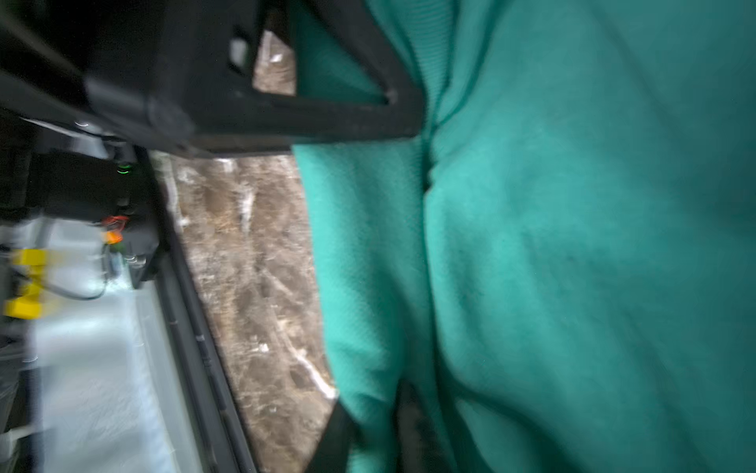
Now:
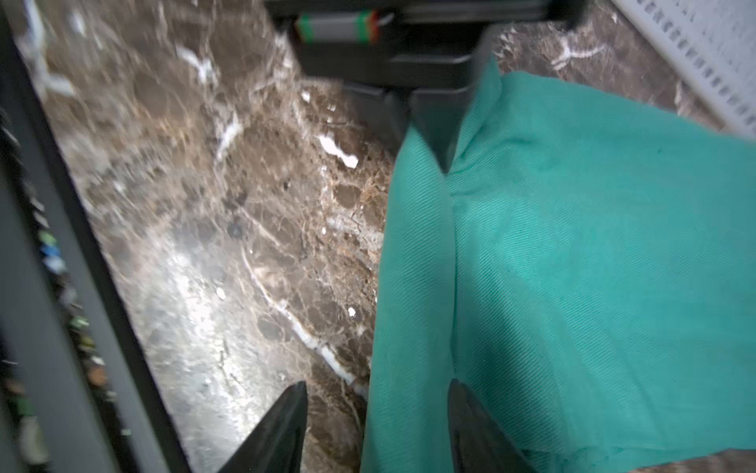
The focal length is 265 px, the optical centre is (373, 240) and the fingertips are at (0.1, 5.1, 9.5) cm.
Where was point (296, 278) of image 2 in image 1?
[307, 325]
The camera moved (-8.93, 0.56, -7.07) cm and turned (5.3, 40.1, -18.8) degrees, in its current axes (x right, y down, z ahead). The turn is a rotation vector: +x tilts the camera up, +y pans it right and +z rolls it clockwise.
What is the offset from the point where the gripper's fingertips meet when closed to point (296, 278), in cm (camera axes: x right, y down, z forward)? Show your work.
Match in image 1: (307, 325)
Lens distortion: small
Corrected for the turn = (307, 325) rotated by (-5.3, -40.1, 18.8) degrees = (-67, 335)
Shift in x = -67 − 296 = -363 px
Pixels from centre = -67 − 373 = -440 px
Depth = (focal length × move right − pixels from centre × move ahead) / shift = (265 × (-8.93) − (-440) × (-7.07)) / (-363) = (-2366.45 − 3110.8) / (-363) = -5477.25 / (-363) = 15.1 cm
Right of the camera ≈ -4.4 cm
Down from the camera ≈ 2.0 cm
From the fingertips = (right, down, depth) − fingertips = (-4.4, 2.0, 15.1) − (0.1, 5.1, 9.5) = (-4.5, -3.1, 5.6) cm
Would the fingertips close on that exact spot? no
